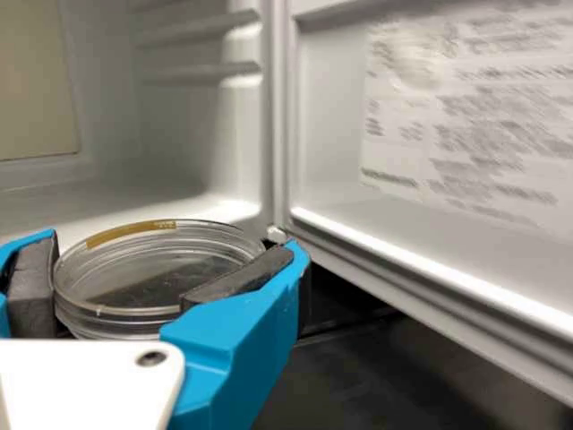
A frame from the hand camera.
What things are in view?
Petri dish, blue gripper, white compartment, open door, printed label
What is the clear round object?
A petri dish
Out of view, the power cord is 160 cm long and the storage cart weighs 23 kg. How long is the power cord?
160 cm
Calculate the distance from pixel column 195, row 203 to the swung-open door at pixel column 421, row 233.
27.5 centimeters
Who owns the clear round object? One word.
Unknown
